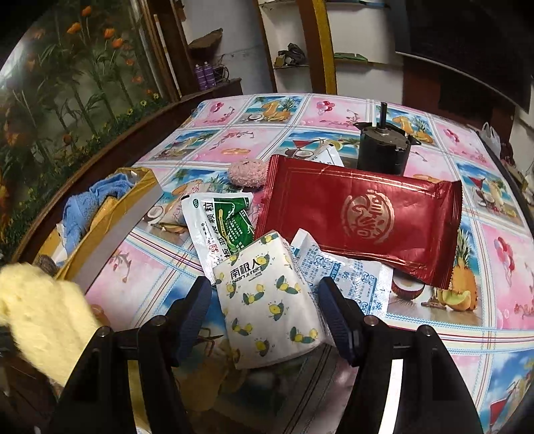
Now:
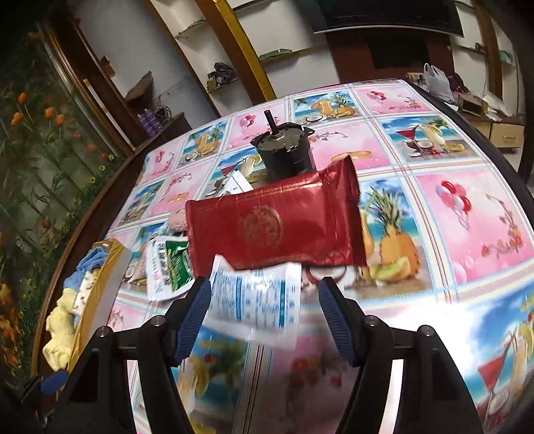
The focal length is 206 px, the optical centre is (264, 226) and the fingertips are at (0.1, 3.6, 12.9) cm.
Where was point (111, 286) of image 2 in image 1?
[126, 222]
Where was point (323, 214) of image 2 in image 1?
[428, 226]
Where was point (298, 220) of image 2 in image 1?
[409, 223]
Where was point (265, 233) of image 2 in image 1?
[372, 223]
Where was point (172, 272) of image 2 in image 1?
[223, 230]
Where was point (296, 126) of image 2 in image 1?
[398, 131]
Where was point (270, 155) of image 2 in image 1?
[375, 145]
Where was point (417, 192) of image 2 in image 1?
[481, 237]
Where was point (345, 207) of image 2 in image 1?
[443, 227]
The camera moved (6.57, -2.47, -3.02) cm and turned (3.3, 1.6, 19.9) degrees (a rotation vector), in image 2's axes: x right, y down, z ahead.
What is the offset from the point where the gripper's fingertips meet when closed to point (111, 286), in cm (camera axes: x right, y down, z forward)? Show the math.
Same point in image 1: (126, 222)
Lens distortion: too large to triangulate
Depth ~ 23.9 cm
Right of the camera ~ -23.4 cm
Down from the camera ~ 9.2 cm
From the fingertips = (right, down, depth) - fingertips = (-23.4, 9.2, 23.9) - (0.1, 3.6, 12.9) = (-23.5, 5.6, 11.0) cm
Between the fingers? no
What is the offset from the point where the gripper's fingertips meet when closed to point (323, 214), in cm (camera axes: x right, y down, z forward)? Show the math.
Same point in image 1: (428, 226)
Lens distortion: too large to triangulate
Depth ~ 14.9 cm
Right of the camera = (x - centre x) * depth / focal length = (323 - 264) * 14.9 / 206 = 4.3 cm
Down from the camera = (y - centre y) * depth / focal length = (214 - 226) * 14.9 / 206 = -0.9 cm
From the fingertips = (right, down, depth) - fingertips = (4.3, -0.9, 14.9) - (0.1, 3.6, 12.9) = (4.2, -4.5, 2.0) cm
Between the fingers? no
